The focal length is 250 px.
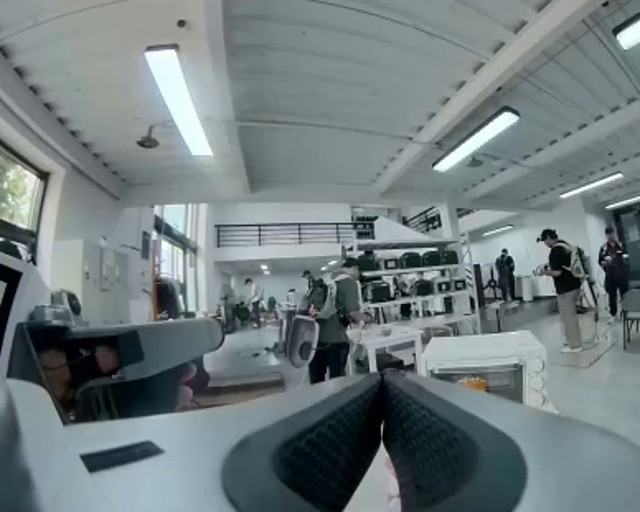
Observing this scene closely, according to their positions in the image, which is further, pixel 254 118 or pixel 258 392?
pixel 258 392

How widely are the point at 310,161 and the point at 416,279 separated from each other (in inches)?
90.07

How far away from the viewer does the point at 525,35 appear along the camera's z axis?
3.101 feet

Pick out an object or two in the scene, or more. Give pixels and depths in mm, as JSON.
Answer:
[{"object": "toaster oven", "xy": [495, 362], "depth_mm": 626}]

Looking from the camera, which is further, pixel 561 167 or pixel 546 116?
pixel 561 167

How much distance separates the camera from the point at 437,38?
1.253 meters

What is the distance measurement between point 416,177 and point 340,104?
2.029 metres

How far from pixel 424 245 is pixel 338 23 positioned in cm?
309.5

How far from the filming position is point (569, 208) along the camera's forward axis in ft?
11.069

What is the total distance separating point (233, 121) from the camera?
1.977 m

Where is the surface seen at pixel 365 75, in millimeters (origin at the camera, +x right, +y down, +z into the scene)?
(293, -1452, 1694)

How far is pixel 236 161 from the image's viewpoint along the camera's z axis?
265.0 centimetres

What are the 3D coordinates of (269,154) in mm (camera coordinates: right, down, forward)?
(-631, -1189, 2883)

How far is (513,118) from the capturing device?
58.41 inches

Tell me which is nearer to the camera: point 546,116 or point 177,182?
point 546,116

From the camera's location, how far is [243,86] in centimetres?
181.9

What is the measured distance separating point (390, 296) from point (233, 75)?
2.935m

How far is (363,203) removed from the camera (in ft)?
12.502
